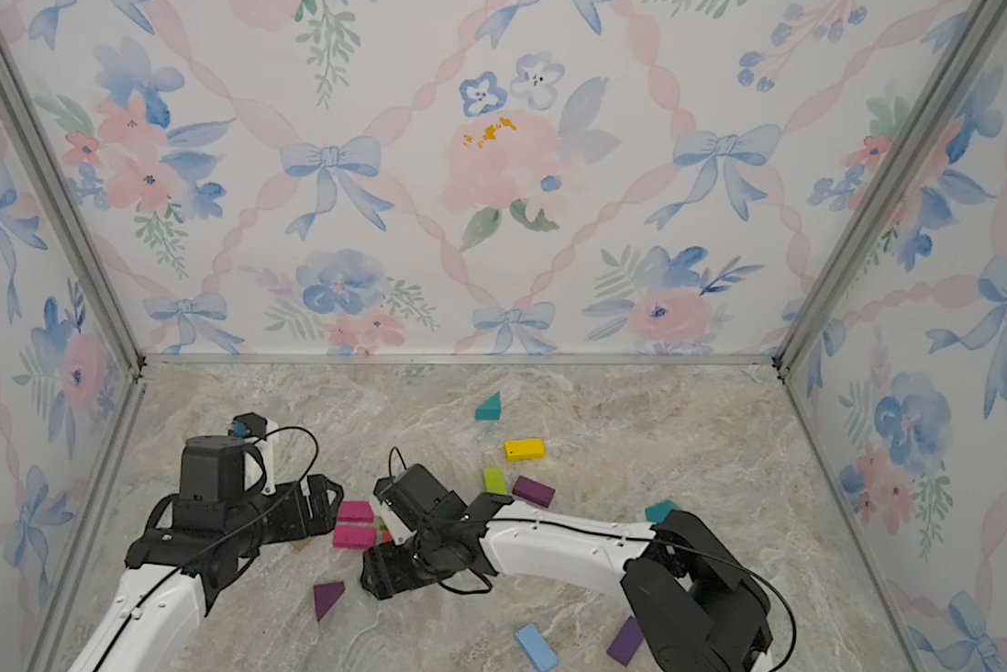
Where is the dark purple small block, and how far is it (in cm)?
(541, 494), 105.8 cm
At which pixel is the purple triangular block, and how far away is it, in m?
(325, 594), 0.942 m
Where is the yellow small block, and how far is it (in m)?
(516, 452), 1.098 m
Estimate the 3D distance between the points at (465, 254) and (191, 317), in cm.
49.1
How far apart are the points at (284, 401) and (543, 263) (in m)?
0.491
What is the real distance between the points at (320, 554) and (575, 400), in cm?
50.8
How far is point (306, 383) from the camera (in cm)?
120.2
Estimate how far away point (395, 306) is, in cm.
118.4
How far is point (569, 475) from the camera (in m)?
1.080
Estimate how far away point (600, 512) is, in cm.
104.3
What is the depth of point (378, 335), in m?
1.233
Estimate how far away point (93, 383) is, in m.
1.148
